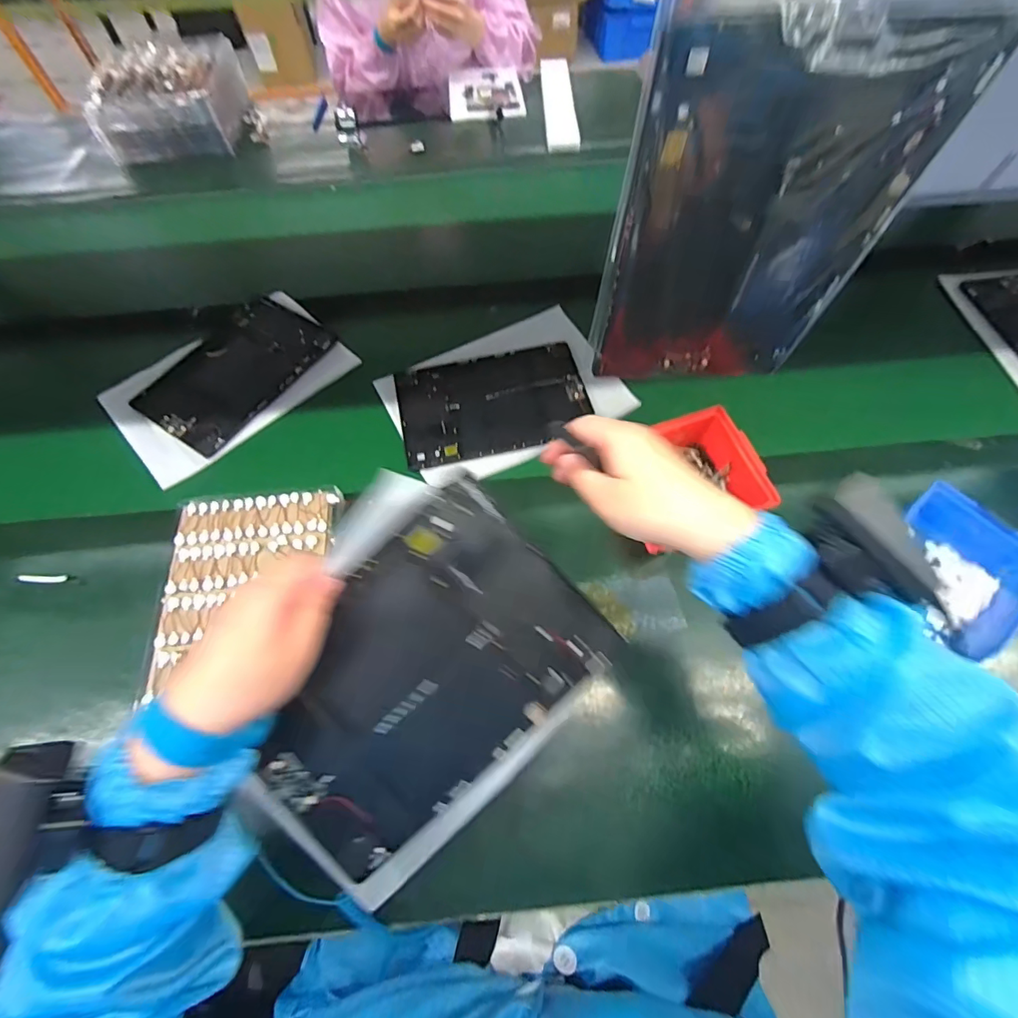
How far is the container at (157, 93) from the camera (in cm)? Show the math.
Endpoints: (83, 104), (252, 104)
Actual size ~ 32.4 cm
Apparent size = 252 - 83 = 169 px
Focal length ~ 480 px
Depth = focal length * actual size / apparent size = 480 * 32.4 / 169 = 92.0 cm
